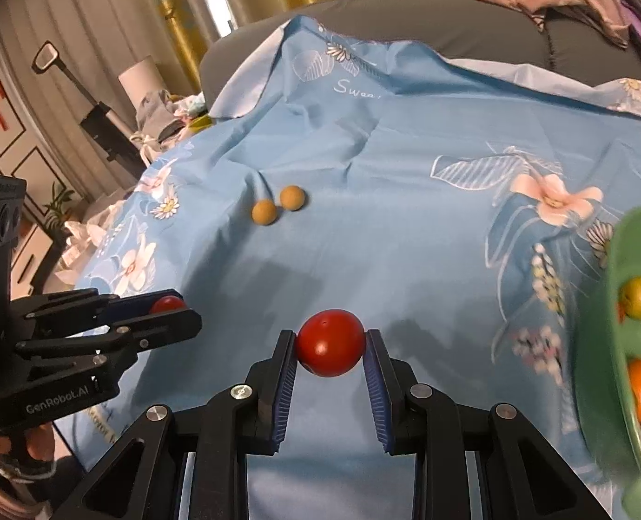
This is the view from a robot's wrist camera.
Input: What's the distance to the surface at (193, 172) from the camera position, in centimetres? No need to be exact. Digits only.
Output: 40
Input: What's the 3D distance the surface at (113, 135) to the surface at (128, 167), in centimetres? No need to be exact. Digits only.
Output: 20
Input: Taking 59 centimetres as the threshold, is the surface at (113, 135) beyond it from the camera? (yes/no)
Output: Yes
